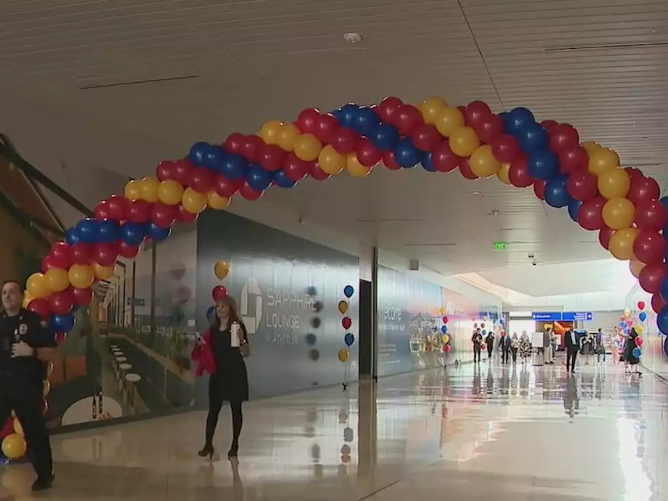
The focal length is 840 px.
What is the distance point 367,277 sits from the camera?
20.6 metres

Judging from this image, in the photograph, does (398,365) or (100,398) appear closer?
(100,398)

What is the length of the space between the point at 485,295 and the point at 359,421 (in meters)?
30.8

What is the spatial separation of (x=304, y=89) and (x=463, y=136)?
2675 millimetres

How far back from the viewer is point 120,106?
8.26 m

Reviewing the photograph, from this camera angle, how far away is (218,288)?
8670mm

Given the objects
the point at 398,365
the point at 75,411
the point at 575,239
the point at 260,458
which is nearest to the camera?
the point at 260,458

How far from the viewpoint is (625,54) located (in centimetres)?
659

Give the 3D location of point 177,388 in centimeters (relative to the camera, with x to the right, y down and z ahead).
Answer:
(-209, 185, 1125)

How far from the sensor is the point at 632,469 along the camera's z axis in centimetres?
657

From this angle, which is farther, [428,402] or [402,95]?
[428,402]

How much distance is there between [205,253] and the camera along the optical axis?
39.0 ft

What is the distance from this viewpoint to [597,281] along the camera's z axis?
136 ft

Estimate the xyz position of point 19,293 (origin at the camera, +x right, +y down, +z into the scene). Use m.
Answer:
(-2.00, 0.27, 5.34)

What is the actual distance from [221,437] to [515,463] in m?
3.17

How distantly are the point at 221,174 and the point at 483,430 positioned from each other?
15.1 ft

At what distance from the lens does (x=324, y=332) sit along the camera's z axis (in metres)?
17.1

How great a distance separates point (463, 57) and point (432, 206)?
7.56 meters

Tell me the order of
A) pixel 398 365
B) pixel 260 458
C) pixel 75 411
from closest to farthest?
pixel 260 458 < pixel 75 411 < pixel 398 365

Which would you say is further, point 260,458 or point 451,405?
point 451,405

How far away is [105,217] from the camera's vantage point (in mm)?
6241

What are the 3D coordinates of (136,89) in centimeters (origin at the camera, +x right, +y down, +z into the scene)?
(-181, -147, 766)

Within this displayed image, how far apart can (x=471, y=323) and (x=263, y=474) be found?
30.4 m
